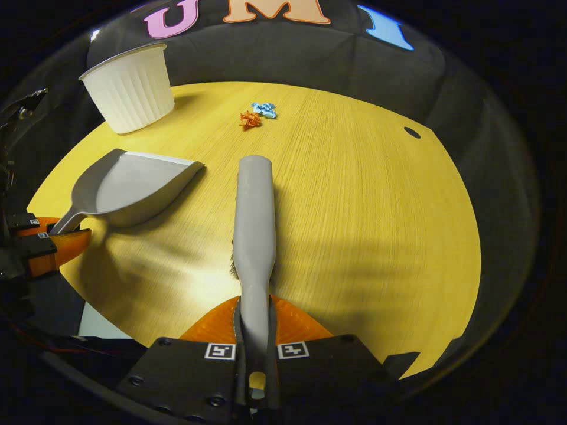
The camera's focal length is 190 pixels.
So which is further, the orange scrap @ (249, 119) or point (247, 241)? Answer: Looks like the orange scrap @ (249, 119).
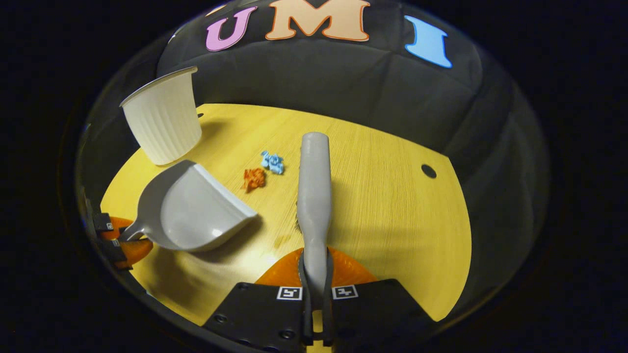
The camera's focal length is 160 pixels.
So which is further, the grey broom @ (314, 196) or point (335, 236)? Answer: Looks like point (335, 236).
